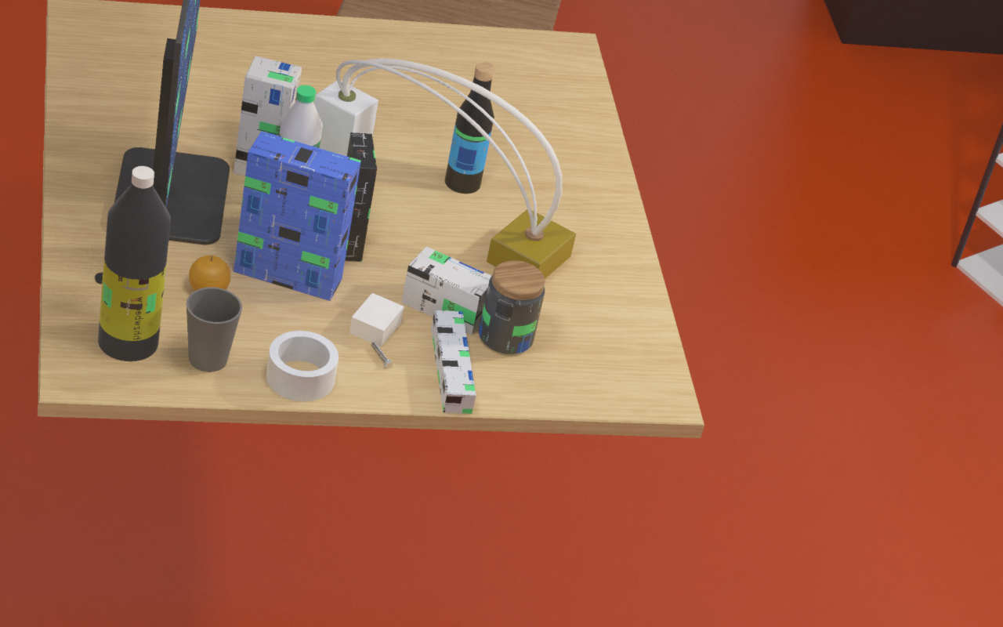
- Taking 20 feet as the threshold, is the bolt at 382,356 beyond it from the camera? Return a boolean.
- false
- In terms of distance to the camera, which is greater: the surface at 949,234 or the jar at 512,307?
- the surface at 949,234
- Quick one: depth of the box at 453,362? Measure in feet. A rough figure will do. Write numbers in words.
- twelve feet
- I need to know which of the surface at 315,436 and the block at 376,320 is farther from the camera.
- the surface at 315,436
- How far is the jar at 512,307 from the surface at 315,436? Measure in feet. A rough figure will do. Write numbers in words.
- four feet
